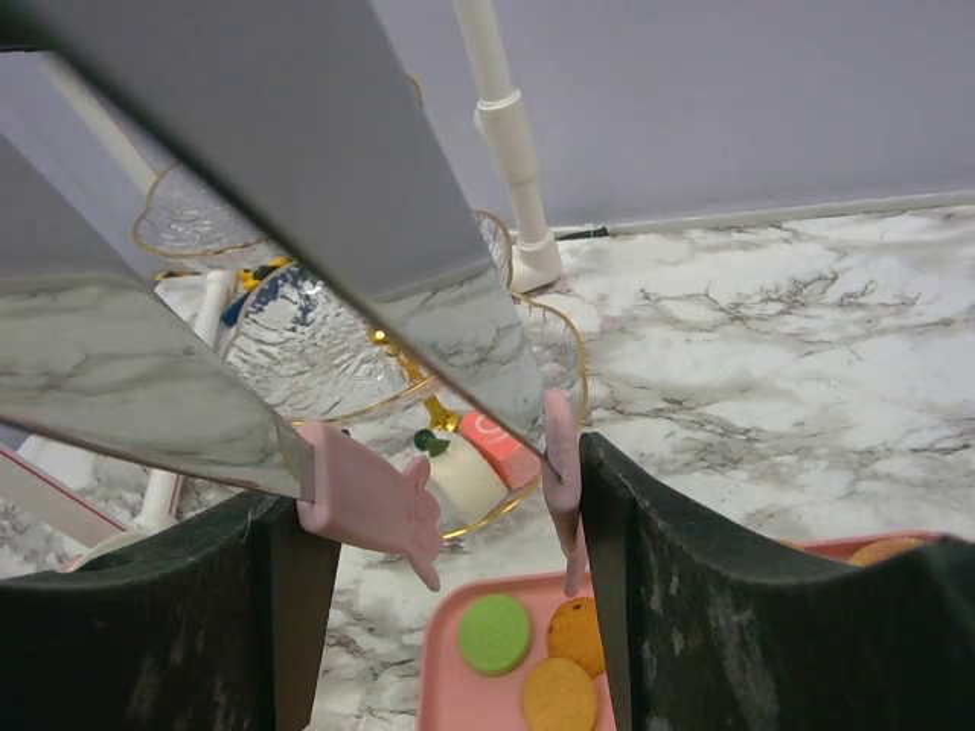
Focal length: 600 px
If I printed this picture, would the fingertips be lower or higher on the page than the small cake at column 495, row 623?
Higher.
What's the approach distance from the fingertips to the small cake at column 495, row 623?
Around 3.1 cm.
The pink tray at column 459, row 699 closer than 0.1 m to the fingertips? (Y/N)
N.
